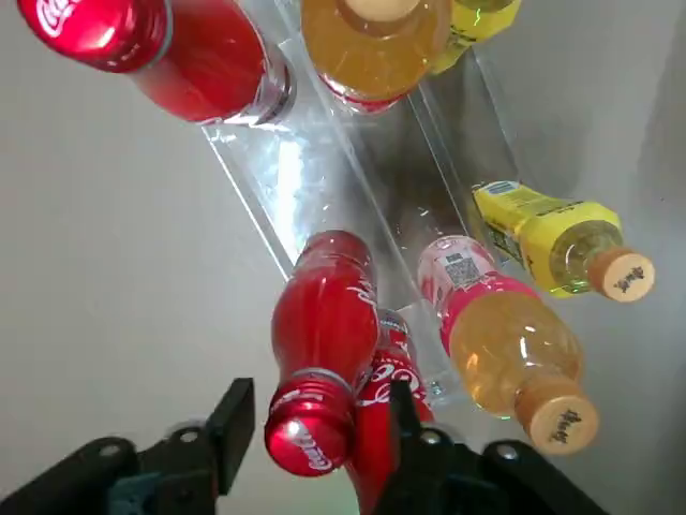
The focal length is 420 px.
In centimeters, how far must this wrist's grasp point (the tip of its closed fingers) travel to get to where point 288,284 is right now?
6.7

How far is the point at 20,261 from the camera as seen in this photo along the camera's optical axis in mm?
461

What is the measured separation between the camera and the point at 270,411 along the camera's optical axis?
0.13m

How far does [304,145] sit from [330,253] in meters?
0.22

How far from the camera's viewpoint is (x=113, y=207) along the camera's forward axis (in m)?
0.44

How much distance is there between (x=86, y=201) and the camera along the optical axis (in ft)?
1.45

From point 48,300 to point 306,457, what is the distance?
0.48m

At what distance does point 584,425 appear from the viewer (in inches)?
6.79

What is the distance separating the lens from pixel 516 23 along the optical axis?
0.39 meters

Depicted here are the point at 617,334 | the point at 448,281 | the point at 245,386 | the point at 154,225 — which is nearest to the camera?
the point at 245,386

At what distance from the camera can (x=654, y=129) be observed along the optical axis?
413 millimetres

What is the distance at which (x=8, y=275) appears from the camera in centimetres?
46.6

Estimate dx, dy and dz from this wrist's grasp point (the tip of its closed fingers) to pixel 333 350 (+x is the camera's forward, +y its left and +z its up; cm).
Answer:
(0.1, -0.4, 1.8)

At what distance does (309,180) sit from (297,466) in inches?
13.39

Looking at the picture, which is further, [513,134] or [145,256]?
[145,256]

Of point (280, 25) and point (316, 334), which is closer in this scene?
point (316, 334)

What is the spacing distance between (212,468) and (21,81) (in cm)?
48.0

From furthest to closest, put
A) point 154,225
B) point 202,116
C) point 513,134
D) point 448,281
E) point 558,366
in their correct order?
point 154,225
point 513,134
point 448,281
point 558,366
point 202,116

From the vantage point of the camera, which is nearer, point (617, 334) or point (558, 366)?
point (558, 366)

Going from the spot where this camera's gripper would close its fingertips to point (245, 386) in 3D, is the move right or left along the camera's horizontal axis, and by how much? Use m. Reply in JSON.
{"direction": "left", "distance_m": 0.025}

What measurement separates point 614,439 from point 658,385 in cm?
8.7

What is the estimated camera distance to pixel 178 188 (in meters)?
0.44

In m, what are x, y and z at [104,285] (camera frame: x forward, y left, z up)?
(0.469, 0.273, -0.025)

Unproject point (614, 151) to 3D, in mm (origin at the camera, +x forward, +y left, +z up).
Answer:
(421, -275, 114)

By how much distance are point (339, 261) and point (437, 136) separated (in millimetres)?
257

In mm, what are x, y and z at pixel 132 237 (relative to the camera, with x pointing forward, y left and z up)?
(452, 232, 28)

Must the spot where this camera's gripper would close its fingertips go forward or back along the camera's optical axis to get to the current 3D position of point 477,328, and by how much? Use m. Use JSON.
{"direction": "forward", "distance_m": 0.070}
